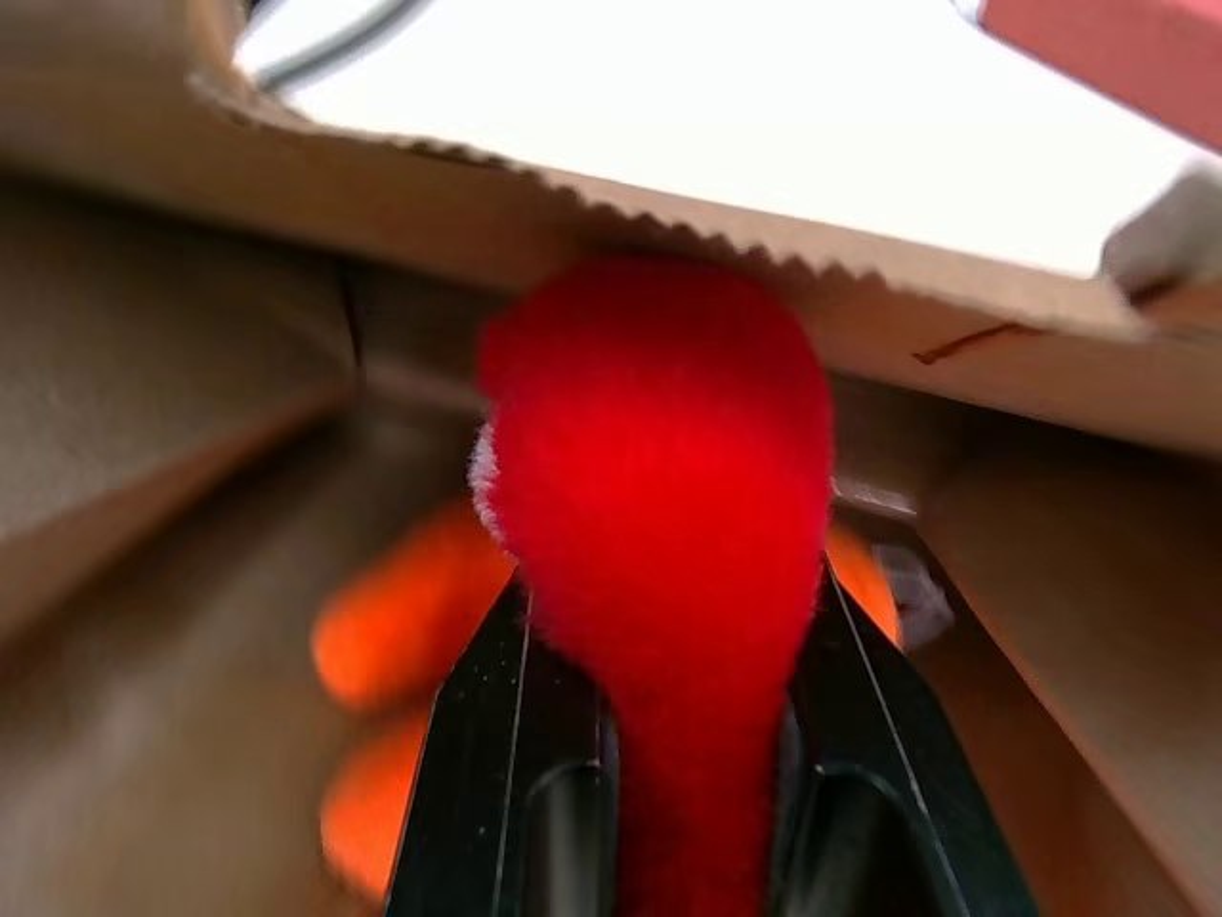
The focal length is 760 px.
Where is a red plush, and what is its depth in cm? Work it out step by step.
Location: (659, 497)
Opposite edges: (519, 576), (816, 601)
Apparent size = √((816 − 519)² + (601 − 576)²) = 298 px
True size ≈ 2.5 cm
Distance from the camera = focal length × true size / apparent size = 760 × 2.5 / 298 = 6.4 cm
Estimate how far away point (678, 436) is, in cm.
6.0
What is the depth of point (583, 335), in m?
0.07
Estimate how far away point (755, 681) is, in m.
0.06
